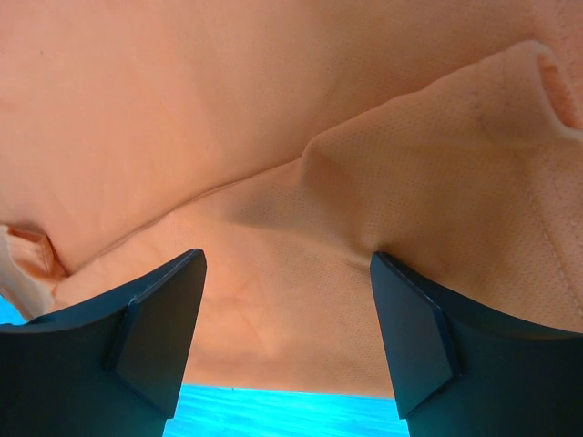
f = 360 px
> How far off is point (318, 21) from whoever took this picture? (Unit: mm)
About 126 mm
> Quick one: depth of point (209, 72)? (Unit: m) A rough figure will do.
About 0.16 m
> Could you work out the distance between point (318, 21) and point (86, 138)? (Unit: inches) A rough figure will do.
About 7 in
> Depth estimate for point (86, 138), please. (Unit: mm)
About 228 mm
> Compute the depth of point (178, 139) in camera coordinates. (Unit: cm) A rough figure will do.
About 19 cm
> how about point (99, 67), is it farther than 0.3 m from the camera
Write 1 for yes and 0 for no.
0
